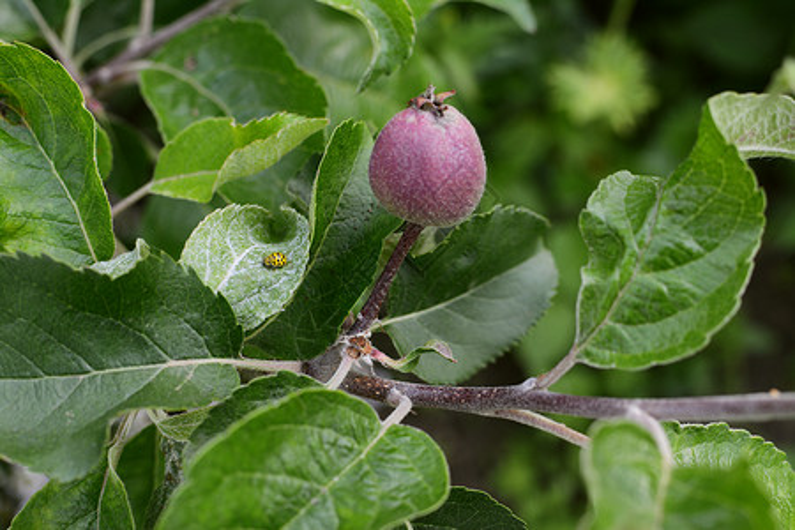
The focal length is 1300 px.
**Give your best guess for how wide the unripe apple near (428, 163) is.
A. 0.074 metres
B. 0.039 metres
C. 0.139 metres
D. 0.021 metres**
D. 0.021 metres

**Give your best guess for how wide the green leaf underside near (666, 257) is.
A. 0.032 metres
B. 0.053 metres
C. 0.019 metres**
A. 0.032 metres

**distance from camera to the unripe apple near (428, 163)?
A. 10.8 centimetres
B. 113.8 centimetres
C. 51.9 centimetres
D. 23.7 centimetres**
D. 23.7 centimetres

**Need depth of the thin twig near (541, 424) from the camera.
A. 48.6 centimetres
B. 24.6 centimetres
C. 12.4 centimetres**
B. 24.6 centimetres

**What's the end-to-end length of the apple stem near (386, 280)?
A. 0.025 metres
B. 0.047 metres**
A. 0.025 metres

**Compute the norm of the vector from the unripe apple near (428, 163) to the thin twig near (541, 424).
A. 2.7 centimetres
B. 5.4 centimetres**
B. 5.4 centimetres

